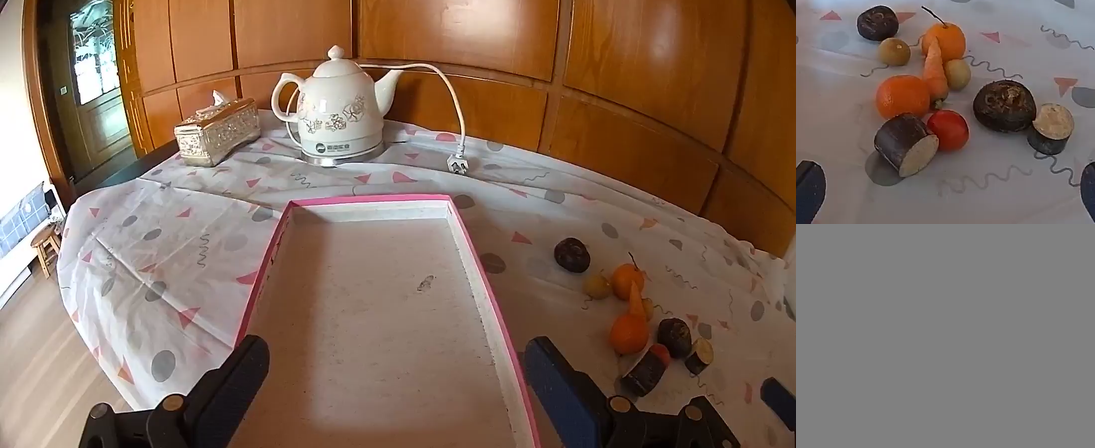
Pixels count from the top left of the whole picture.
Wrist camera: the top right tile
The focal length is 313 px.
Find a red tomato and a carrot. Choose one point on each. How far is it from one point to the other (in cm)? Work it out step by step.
Red tomato: pixel (949, 130), depth ≈ 20.6 cm
Carrot: pixel (935, 72), depth ≈ 24.6 cm
Offset across the image ≈ 4.0 cm
Depth offset = 24.6 - 20.6 = 4.0 cm
Straight-line distance = √(offset across the image² + depth offset²) = √(4.0² + 4.0²) = 5.7 cm
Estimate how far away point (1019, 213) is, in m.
0.180
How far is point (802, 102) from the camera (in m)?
0.233
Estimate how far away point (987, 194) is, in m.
0.190
